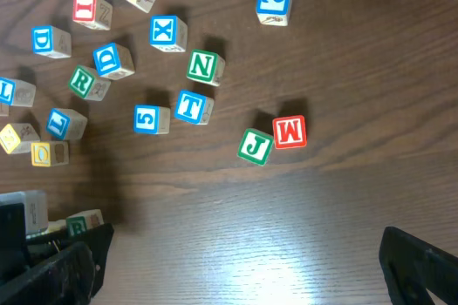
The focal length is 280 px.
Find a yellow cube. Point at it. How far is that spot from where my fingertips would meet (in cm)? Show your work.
Where the fingertips would meet: at (226, 259), depth ≈ 9.5 cm
Yellow cube: at (49, 152), depth ≈ 35.1 cm
Forward = object depth - fingertip depth = 35.1 - 9.5 = 25.6 cm
Right of the fingertips ≈ -22.2 cm
Down from the fingertips ≈ -3.9 cm
Distance = √(forward² + right² + down²) = √(25.6² + (-22.2)² + (-3.9)²) = 34.1 cm
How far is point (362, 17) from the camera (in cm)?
27.7
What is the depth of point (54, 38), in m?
0.34
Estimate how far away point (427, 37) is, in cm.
26.4
